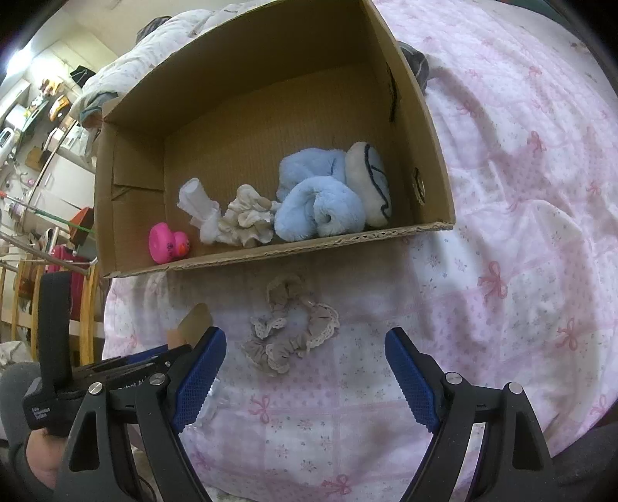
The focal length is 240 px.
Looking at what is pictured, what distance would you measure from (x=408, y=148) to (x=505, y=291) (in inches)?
4.49

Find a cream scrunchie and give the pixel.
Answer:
[247,220]

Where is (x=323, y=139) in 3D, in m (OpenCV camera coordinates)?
(0.014, -0.113, 0.188)

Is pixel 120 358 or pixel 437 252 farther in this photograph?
pixel 120 358

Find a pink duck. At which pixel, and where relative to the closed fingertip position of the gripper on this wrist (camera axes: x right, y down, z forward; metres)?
[168,243], offset (-0.142, -0.061, 0.082)

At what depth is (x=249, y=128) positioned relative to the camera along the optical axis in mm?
208

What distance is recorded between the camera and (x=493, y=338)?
4.51 inches

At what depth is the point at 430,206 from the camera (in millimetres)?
115

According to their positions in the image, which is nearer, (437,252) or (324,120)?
(437,252)

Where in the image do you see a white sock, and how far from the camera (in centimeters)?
(201, 209), 19.3 centimeters

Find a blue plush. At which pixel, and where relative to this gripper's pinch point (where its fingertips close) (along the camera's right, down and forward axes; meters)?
(320, 205), offset (0.007, -0.074, 0.010)

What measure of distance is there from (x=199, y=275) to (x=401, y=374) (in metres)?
0.195

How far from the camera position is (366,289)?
15.7 cm

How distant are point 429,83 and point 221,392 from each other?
0.395 meters

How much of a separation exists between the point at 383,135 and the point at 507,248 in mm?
133

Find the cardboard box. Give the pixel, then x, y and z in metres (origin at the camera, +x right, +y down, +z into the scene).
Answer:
(270, 251), at (-0.018, -0.008, 0.116)

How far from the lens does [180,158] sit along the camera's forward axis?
23.9cm

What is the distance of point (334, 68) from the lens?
0.172 meters

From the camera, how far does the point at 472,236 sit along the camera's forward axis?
0.132m

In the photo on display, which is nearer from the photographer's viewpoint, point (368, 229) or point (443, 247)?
point (443, 247)

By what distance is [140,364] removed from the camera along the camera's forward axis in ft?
0.476

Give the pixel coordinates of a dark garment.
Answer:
[417,62]

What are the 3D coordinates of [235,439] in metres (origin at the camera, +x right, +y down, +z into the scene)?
(-0.060, 0.143, 0.154)
